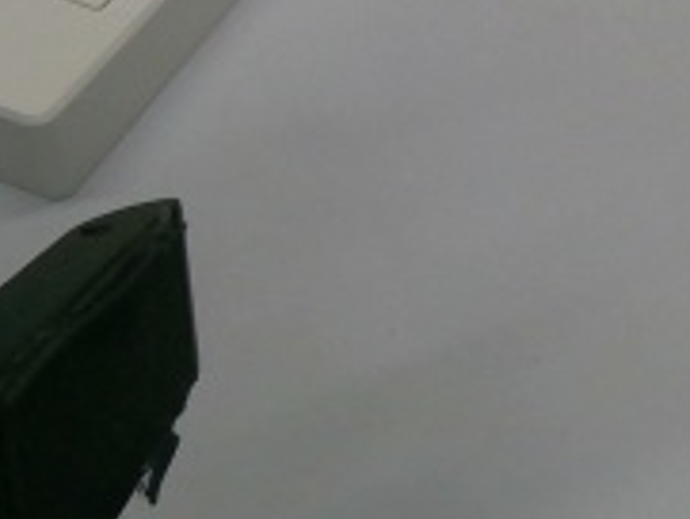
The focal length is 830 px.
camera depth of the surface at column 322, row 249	0.189 m
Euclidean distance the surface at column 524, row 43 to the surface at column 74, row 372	0.191 m
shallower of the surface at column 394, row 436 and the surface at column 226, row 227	The surface at column 394, row 436
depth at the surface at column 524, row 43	0.234 m
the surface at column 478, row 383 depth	0.172 m
